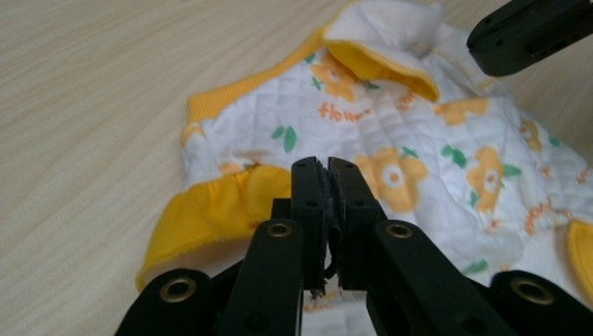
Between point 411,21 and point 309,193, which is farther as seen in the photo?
point 411,21

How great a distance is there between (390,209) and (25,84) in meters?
0.208

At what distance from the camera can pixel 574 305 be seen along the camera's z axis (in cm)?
5.4

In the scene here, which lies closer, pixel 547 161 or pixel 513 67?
pixel 513 67

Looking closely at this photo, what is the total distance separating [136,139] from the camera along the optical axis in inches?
6.45

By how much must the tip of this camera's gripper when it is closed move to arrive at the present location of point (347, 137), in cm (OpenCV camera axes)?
(1.6, -2.2, 3.7)

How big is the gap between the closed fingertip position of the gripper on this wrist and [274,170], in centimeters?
2.4

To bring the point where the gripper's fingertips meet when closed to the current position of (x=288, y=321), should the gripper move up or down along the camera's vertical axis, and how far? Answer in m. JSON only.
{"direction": "down", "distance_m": 0.017}

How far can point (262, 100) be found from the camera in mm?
155

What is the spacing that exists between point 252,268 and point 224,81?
150mm

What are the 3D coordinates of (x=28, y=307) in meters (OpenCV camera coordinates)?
(-0.112, 0.058, 0.126)

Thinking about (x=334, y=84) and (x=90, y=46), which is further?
(x=90, y=46)

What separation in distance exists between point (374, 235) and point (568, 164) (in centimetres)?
17.0

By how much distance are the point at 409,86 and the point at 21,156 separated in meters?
0.200

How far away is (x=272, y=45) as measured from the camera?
203mm

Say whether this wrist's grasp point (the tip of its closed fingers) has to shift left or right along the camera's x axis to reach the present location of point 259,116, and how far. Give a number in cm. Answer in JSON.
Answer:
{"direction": "left", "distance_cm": 2.8}

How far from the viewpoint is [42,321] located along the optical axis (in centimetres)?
12.4

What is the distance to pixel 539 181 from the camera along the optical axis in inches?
6.27

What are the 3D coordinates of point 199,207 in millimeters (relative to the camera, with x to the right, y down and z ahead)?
(-37, 15, 116)

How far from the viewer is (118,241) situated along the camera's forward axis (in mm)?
140

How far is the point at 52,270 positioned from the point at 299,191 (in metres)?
0.124

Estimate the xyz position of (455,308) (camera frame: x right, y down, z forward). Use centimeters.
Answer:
(2.7, 2.4, 5.0)

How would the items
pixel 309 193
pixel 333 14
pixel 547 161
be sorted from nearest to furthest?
pixel 309 193 < pixel 547 161 < pixel 333 14

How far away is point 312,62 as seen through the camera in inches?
6.51

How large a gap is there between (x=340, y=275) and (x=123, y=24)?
0.697ft

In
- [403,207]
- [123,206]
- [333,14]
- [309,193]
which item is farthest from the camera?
[333,14]

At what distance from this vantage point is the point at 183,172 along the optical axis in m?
0.158
